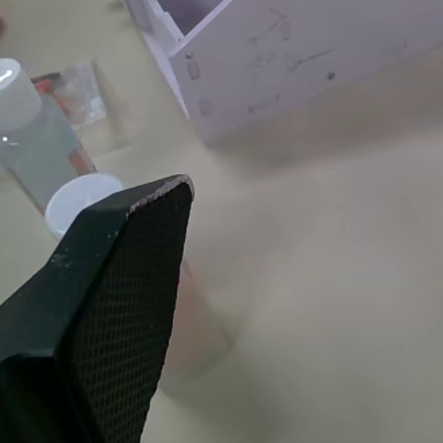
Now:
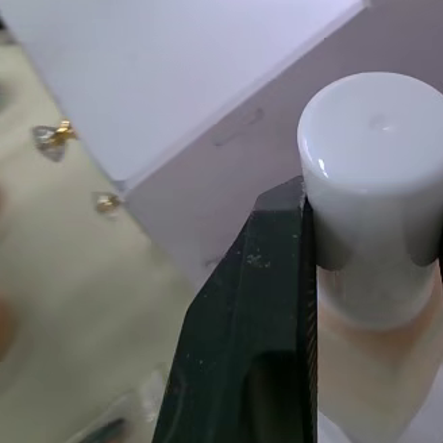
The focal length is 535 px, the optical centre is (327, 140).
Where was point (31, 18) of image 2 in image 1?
out of view
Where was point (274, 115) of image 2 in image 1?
out of view
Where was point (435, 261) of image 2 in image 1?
on the gripper
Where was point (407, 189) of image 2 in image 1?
out of view
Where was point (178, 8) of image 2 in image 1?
out of view
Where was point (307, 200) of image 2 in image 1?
on the gripper
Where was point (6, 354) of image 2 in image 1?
out of view
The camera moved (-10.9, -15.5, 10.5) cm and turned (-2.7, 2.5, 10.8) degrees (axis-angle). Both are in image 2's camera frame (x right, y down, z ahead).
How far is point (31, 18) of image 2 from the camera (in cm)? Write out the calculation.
In image 1: out of view, so can't triangulate
Estimated depth: about 25.2 cm
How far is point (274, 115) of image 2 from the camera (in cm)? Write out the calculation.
In image 1: out of view, so can't triangulate
Estimated depth: about 21.6 cm
